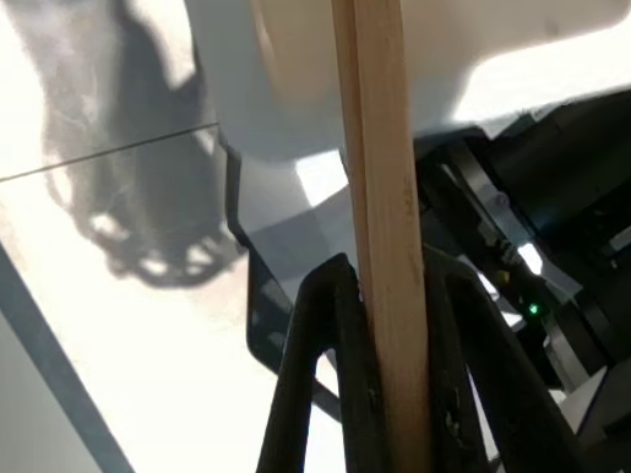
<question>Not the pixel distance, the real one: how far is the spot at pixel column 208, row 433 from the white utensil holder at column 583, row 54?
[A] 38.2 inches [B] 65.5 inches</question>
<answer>A</answer>
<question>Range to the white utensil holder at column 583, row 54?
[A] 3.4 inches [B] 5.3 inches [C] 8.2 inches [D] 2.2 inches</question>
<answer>B</answer>
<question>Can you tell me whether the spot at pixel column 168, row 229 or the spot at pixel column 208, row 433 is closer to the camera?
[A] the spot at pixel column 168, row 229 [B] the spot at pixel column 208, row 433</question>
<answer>A</answer>
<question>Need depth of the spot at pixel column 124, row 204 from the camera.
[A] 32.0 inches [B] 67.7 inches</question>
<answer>A</answer>
